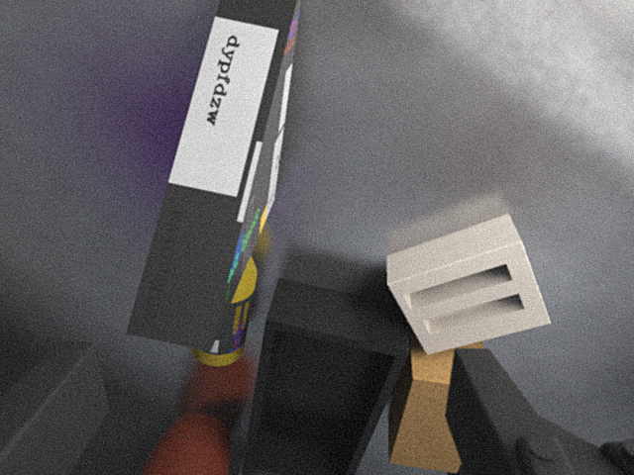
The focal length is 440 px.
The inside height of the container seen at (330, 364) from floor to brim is 1.7 inches.
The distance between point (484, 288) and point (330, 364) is 6.9 inches.
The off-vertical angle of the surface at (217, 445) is 12°.
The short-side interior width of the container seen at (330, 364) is 3.8 inches.
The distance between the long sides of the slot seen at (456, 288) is 0.6 inches.
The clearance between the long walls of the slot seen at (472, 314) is 0.6 inches.
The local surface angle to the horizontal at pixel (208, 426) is 72°.
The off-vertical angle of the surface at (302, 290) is 0°.
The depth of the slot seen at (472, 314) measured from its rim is 0.6 inches.
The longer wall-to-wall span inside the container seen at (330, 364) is 8.3 inches.
